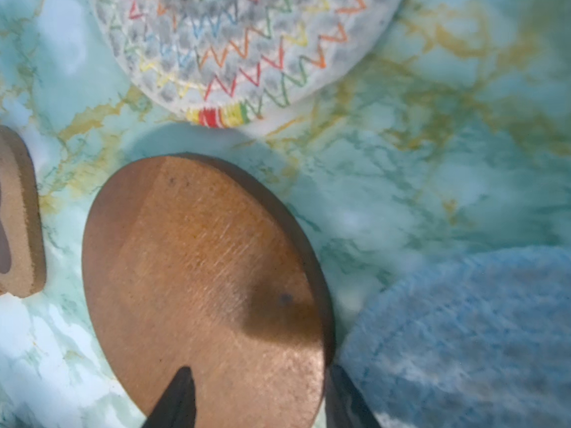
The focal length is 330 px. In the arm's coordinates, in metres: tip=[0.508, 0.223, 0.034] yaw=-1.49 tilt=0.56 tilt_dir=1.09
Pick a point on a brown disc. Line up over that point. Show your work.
Brown disc: at (203, 280)
Spot straight below the gripper: (264, 367)
Gap right in the image ~ -0.022 m
Gap up in the image ~ 0.022 m
Image right, in the arm's axes = (cos(yaw), sin(yaw)) = (cos(-1.49), sin(-1.49)) = (0.081, -0.997)
Image up, in the arm's axes = (-sin(yaw), cos(yaw)) = (0.997, 0.081)
Move = gap right * image right + gap up * image up = -0.022 * (0.081, -0.997) + 0.022 * (0.997, 0.081) = (0.020, 0.024) m
Goal = tip + move = (0.508, 0.223) + (0.020, 0.024) = (0.528, 0.247) m
Length of the move = sqrt(0.020**2 + 0.024**2) = 0.031 m
Lined up before moving (within 0.02 m)? 0.031 >= 0.02, so no
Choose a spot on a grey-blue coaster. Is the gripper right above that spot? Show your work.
Grey-blue coaster: at (524, 362)
Spot straight below the gripper: (264, 367)
Gap right in the image ~ 0.063 m
Gap up in the image ~ 0.018 m
Image right, in the arm's axes = (cos(yaw), sin(yaw)) = (cos(-1.49), sin(-1.49)) = (0.081, -0.997)
Image up, in the arm's axes = (-sin(yaw), cos(yaw)) = (0.997, 0.081)
Move = gap right * image right + gap up * image up = 0.063 * (0.081, -0.997) + 0.018 * (0.997, 0.081) = (0.023, -0.061) m
Goal = tip + move = (0.508, 0.223) + (0.023, -0.061) = (0.531, 0.162) m
Length of the move = sqrt(0.023**2 + (-0.061)**2) = 0.065 m
Lined up (within 0.02 m)? 0.065 >= 0.02, so no
